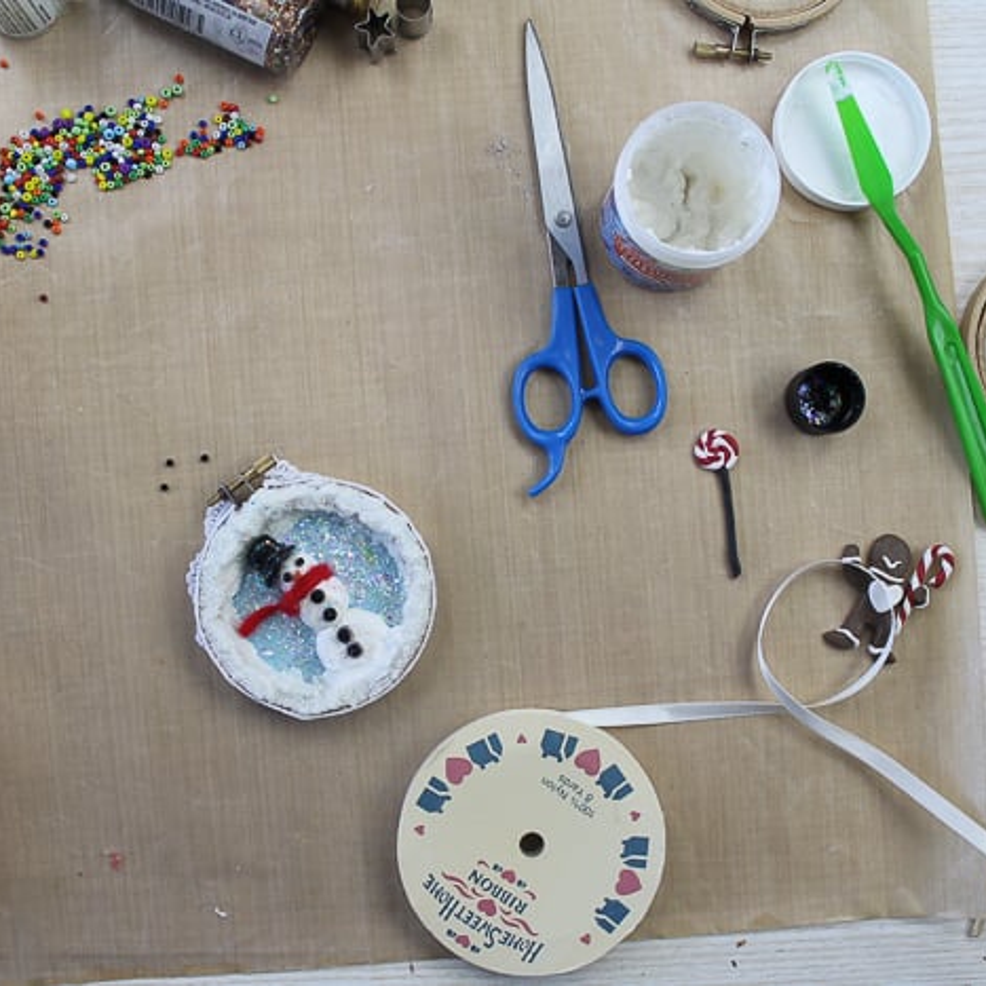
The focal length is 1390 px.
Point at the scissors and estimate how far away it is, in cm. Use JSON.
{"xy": [573, 300], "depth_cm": 46.8}
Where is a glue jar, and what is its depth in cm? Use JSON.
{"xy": [689, 195], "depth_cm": 45.3}
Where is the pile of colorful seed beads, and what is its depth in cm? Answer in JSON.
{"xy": [77, 157], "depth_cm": 47.6}
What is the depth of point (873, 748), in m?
0.463
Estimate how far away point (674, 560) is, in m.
0.472
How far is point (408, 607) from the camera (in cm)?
46.0
